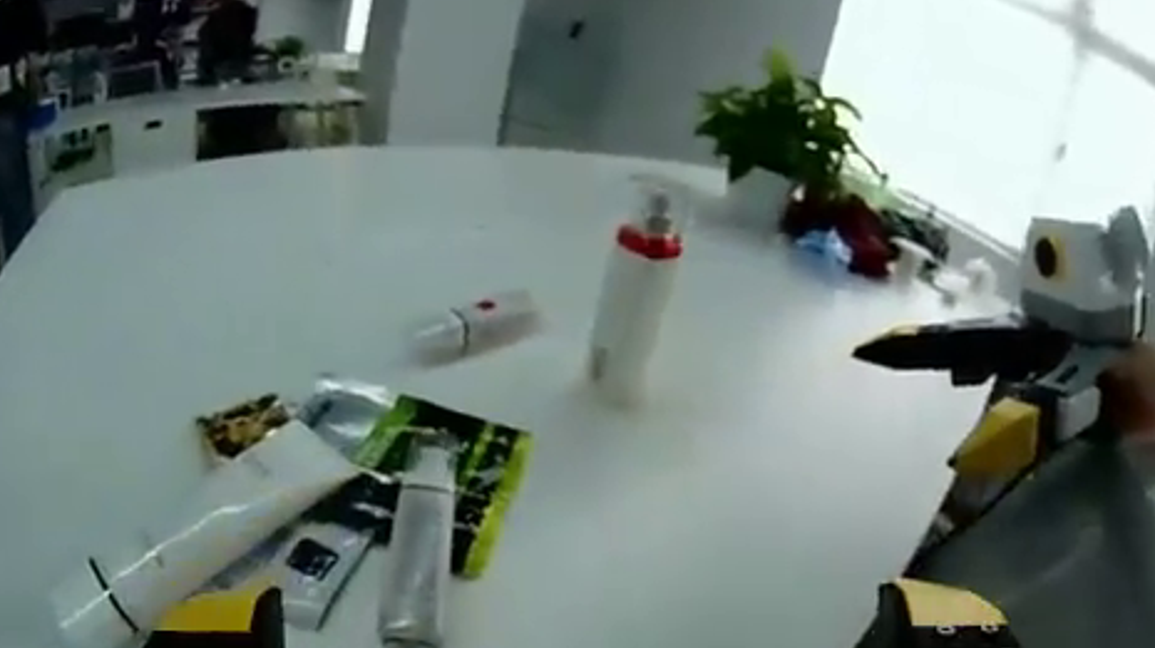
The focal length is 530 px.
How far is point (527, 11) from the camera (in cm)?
306.6
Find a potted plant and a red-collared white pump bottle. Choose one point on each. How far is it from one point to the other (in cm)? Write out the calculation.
Potted plant: pixel (781, 135), depth ≈ 88.6 cm
Red-collared white pump bottle: pixel (644, 264), depth ≈ 33.0 cm
Gap in the image plane ≈ 53.2 cm
Depth gap = 88.6 − 33.0 = 55.6 cm
Straight-line distance = √(gap in the image plane² + depth gap²) = √(53.2² + 55.6²) = 77.0 cm
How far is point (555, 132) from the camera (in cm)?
320.0
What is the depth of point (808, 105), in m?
0.90
